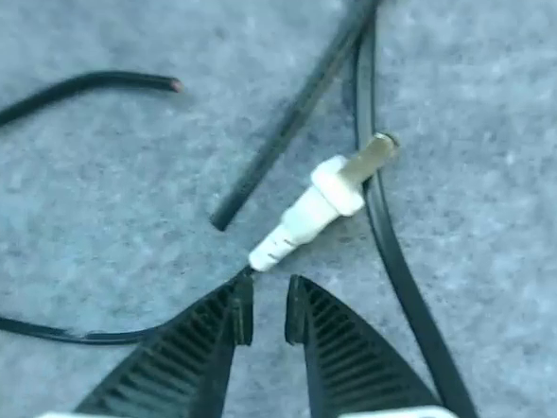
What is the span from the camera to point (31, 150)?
0.495ft

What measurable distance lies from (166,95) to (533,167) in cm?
10.7

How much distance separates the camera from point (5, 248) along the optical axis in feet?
0.530

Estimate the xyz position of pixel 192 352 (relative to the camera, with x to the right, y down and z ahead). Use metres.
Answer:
(-0.019, 0.031, 0.093)

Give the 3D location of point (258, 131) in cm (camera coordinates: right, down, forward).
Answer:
(-0.6, -2.3, 12.8)

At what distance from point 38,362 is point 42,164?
0.257 ft

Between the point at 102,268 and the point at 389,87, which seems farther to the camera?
the point at 102,268

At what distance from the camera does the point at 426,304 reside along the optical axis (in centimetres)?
12.3

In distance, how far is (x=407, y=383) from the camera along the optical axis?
0.087 metres

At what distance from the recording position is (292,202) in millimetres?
129

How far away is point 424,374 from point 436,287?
0.027 metres

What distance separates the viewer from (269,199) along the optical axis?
131 millimetres

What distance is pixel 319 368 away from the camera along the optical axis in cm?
9.3

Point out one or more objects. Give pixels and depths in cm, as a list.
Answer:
- white two-prong plug (323,202): 11.7 cm

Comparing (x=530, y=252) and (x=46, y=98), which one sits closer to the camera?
(x=530, y=252)

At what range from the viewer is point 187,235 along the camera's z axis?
141 millimetres

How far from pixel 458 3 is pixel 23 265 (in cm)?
16.7
